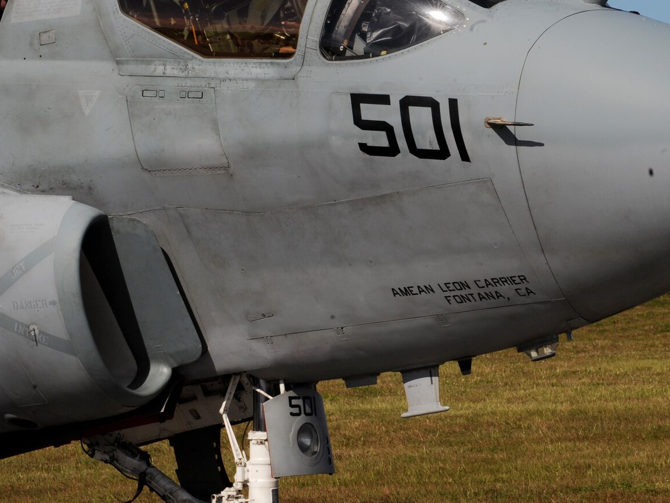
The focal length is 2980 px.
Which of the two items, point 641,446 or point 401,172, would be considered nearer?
point 401,172

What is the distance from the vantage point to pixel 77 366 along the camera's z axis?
48.9ft

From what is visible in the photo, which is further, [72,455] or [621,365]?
[621,365]

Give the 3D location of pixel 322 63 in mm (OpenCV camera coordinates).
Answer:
(-59, -912, 14480)

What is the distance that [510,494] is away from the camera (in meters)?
30.0

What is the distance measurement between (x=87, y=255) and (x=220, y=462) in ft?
15.3

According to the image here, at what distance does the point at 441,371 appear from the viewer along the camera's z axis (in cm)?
5910

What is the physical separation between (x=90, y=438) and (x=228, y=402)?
1253 mm

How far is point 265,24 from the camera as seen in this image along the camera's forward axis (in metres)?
14.9

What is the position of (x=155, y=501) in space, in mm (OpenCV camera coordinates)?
(-1871, 2610, 31179)

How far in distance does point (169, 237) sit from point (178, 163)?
1.78 feet

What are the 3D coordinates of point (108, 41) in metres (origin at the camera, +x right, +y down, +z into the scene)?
(-1.18, -1.10, 15.58)

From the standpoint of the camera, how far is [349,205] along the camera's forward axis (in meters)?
14.5

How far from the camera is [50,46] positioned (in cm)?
1594

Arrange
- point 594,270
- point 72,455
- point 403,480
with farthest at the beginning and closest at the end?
point 72,455 → point 403,480 → point 594,270

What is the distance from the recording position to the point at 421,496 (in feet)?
99.3

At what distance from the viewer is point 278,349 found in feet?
51.3

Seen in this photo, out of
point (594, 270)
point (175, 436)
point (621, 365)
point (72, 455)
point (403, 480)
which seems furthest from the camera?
point (621, 365)

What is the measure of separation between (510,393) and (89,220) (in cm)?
3617

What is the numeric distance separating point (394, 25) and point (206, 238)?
1.76 m

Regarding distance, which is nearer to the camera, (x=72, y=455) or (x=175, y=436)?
(x=175, y=436)

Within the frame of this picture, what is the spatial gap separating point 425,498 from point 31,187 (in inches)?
574

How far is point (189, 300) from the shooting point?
51.9 ft
